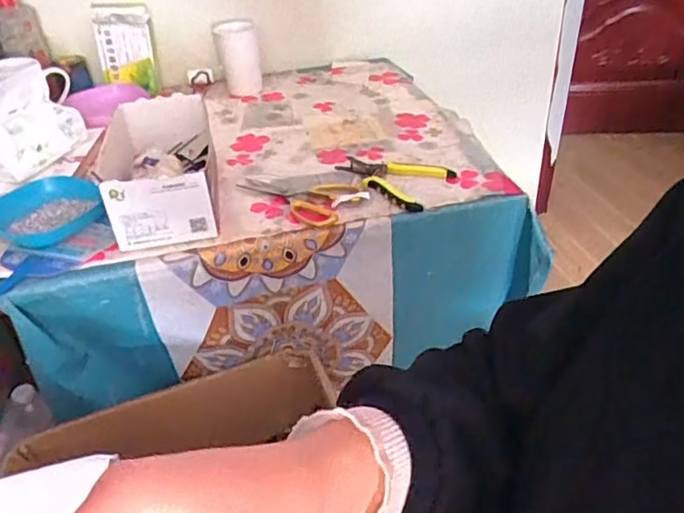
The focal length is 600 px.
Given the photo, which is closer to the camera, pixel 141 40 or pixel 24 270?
pixel 24 270

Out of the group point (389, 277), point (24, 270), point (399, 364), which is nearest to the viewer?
point (24, 270)

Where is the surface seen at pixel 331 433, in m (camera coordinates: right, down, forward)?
(-0.005, 0.082, 0.276)

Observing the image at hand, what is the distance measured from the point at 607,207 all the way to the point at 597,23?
626 mm

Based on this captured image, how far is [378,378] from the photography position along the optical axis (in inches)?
13.03

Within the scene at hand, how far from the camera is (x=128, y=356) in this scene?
814 mm

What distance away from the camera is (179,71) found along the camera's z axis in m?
1.14

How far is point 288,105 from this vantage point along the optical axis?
1069mm

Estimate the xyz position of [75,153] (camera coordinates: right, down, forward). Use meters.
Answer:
(-0.398, -0.154, 0.912)

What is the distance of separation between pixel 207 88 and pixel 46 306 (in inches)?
22.14

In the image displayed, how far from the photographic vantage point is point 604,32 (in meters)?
1.87

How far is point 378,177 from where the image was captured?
83.2 centimetres

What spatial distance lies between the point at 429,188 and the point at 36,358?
553 mm

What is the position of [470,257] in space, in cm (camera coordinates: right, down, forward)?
(18.3, 0.2, 83.6)

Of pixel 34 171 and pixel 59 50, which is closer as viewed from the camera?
pixel 34 171

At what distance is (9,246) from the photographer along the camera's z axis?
2.458ft

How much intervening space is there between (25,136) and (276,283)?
41.7 cm

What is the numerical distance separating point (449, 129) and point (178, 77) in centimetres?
53.4

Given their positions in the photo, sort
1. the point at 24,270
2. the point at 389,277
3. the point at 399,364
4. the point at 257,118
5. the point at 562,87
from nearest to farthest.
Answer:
the point at 24,270 → the point at 389,277 → the point at 399,364 → the point at 257,118 → the point at 562,87

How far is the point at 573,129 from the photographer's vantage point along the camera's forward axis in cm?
189.0

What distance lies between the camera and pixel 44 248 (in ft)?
2.44

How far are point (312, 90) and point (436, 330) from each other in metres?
0.52

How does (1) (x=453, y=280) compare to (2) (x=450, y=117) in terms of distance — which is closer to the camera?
(1) (x=453, y=280)
